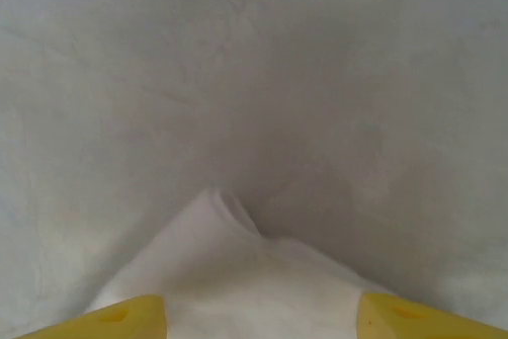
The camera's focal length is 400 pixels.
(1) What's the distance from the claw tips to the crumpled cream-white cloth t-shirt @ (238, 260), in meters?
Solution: 0.017 m
